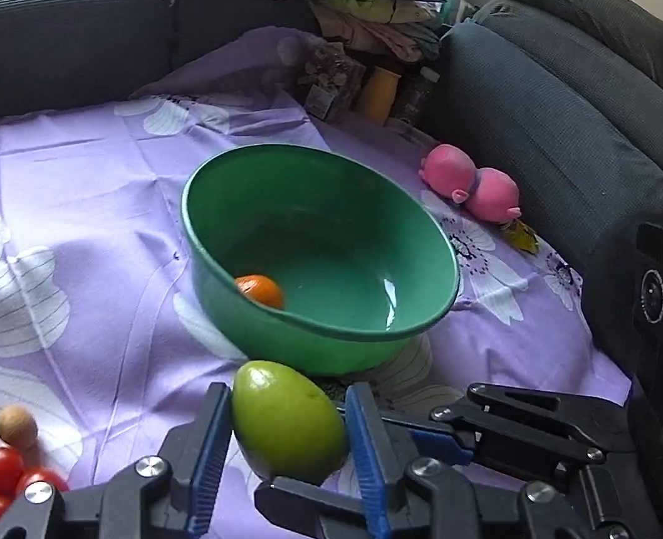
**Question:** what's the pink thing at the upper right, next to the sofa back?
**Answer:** a pink plush toy

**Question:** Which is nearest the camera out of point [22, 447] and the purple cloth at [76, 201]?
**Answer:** I'd say point [22, 447].

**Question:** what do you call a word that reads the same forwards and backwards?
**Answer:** a palindrome

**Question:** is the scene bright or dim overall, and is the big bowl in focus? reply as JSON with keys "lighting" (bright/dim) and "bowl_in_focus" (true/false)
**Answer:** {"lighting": "dim", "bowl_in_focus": true}

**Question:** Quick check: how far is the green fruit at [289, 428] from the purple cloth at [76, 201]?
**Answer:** I get 316 mm.

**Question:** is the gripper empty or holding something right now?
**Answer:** holding something

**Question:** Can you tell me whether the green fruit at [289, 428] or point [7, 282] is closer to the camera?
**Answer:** The green fruit at [289, 428] is nearer the lens.

